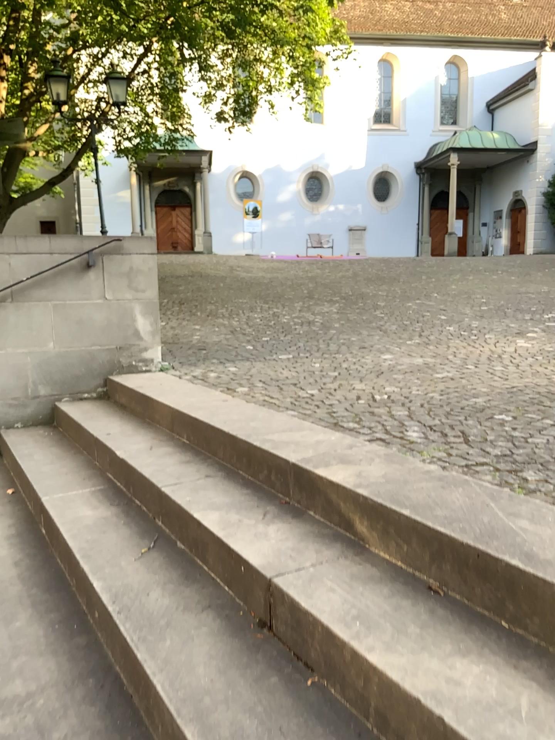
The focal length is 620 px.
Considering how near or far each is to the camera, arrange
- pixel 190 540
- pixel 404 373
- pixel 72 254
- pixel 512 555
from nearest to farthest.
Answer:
1. pixel 512 555
2. pixel 190 540
3. pixel 404 373
4. pixel 72 254

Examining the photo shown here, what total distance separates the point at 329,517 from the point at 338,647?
58cm

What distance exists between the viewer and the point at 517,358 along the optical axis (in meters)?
4.00

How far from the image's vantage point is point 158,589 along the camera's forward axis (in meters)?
1.79

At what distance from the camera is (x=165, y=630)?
1.60 meters

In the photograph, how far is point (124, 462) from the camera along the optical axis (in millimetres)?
2639

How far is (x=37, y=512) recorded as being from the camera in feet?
9.28

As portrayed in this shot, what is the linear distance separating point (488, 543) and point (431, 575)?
0.69 feet

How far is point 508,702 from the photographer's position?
1.09 meters

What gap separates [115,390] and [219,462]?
1.17 m

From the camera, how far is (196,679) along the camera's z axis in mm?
1397

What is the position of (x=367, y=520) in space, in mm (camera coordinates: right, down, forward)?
(264, 460, 1800)

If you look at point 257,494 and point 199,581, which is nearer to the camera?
point 199,581

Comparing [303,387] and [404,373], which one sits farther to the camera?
[404,373]

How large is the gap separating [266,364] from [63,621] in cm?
226

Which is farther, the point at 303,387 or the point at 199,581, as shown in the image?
the point at 303,387

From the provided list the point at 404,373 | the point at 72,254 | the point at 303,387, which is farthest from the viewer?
the point at 72,254

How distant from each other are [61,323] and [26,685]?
276 cm

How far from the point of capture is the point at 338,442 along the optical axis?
2184 mm

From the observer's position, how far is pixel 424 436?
2.39 metres

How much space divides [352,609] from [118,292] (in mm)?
3180

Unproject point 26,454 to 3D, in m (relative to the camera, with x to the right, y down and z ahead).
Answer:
(-1.31, 0.48, 3.24)

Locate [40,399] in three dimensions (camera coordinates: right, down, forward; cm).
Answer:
(-153, 24, 401)
